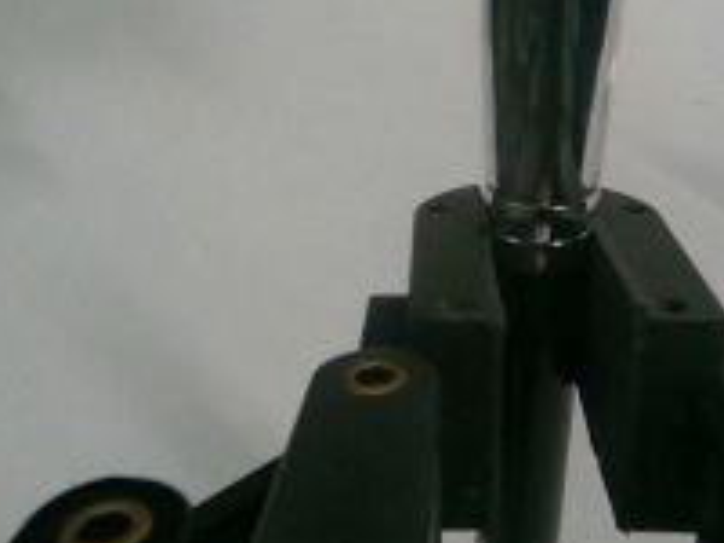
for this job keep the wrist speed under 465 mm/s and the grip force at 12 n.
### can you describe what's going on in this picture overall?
a black gripper reaches in from the bottom of the view, with brass-coloured rings set into its linkage parts. a shiny chrome rod with a dark lower part sits between its two jaws. the background is a plain, pale grey surface, and the image is a bit blurry.

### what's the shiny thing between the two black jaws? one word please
rod

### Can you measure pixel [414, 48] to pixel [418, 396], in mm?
roughly 252 mm

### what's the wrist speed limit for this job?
the wrist speed should stay under 465 mm/s.

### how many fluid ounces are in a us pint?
16 us fluid ounces

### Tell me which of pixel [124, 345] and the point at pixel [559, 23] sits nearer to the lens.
The point at pixel [559, 23] sits closer.

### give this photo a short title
chrome rod between black gripper jaws

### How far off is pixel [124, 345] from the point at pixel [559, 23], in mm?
It comes to 193 mm.

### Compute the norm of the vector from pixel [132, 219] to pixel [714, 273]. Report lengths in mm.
187 mm

